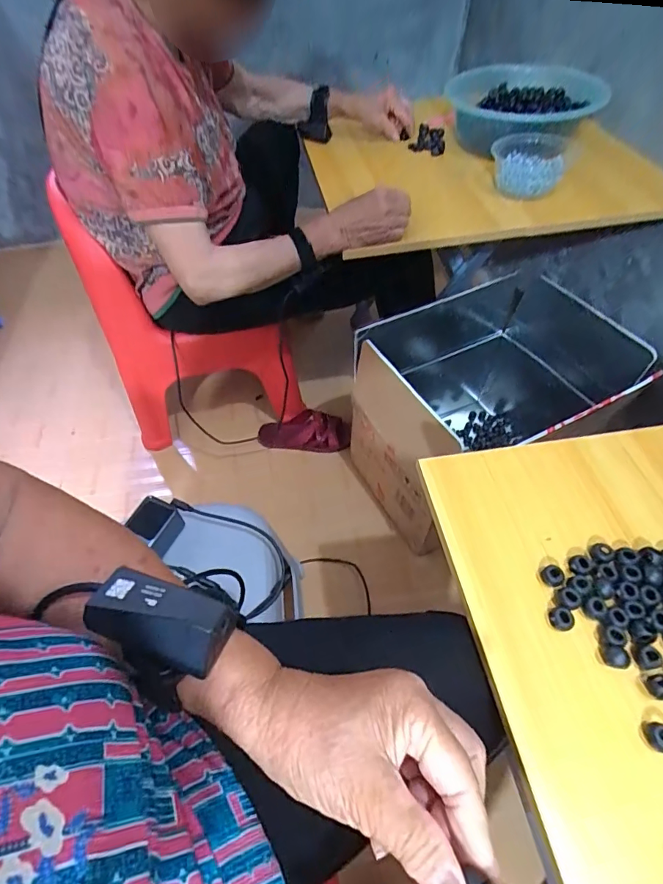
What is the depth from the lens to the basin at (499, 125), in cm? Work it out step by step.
Edge pixels: (454, 127), (609, 84)
Real size across the line of sight ≈ 34.0 cm
Apparent size = sqrt((609 - 454)^2 + (127 - 84)^2) = 161 px
Focal length ≈ 450 px
Depth = focal length * real size / apparent size = 450 * 34.0 / 161 = 95.0 cm
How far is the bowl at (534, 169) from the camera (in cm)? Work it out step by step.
Edge pixels: (493, 166), (565, 166)
Real size across the line of sight ≈ 13.1 cm
Apparent size = 565 - 493 = 72 px
Depth = focal length * real size / apparent size = 450 * 13.1 / 72 = 81.9 cm
